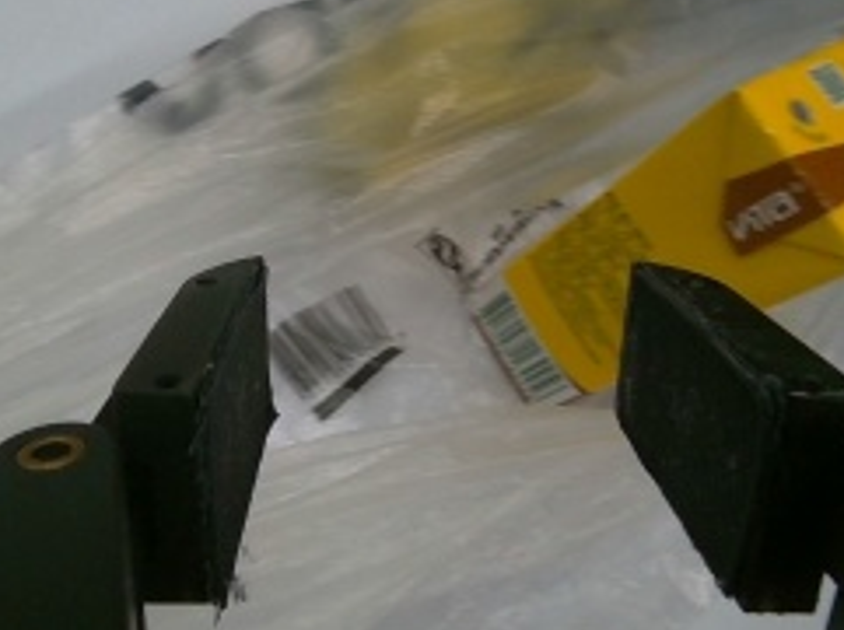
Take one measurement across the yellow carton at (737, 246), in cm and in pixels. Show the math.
True span ≈ 3.8 cm
Endpoints: (669, 144), (776, 304)
Apparent span = √((776 - 669)² + (304 - 144)²) = 192 px
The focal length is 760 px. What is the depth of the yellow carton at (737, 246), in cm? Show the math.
Distance from the camera = focal length · true span / apparent span = 760 · 3.8 / 192 = 15.0 cm
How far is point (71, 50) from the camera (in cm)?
21.7
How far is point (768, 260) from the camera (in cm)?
14.5
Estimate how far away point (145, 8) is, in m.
0.231
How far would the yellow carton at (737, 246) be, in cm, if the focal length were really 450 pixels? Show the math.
Distance from the camera = focal length · true span / apparent span = 450 · 3.8 / 192 = 8.9 cm
